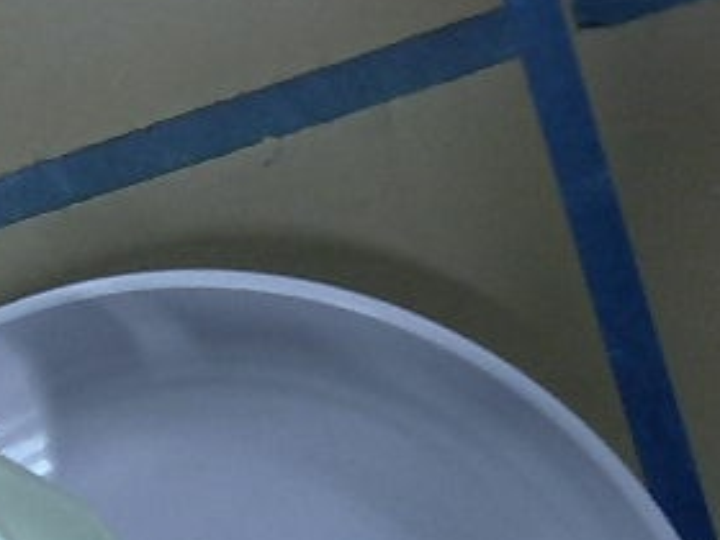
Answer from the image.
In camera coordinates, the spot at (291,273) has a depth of 9.2 inches.
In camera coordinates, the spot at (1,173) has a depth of 9.3 inches.
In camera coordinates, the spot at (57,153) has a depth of 9.3 inches.
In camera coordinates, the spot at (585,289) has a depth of 9.1 inches.
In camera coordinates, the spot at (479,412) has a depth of 8.3 inches.
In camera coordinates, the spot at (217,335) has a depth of 8.4 inches.
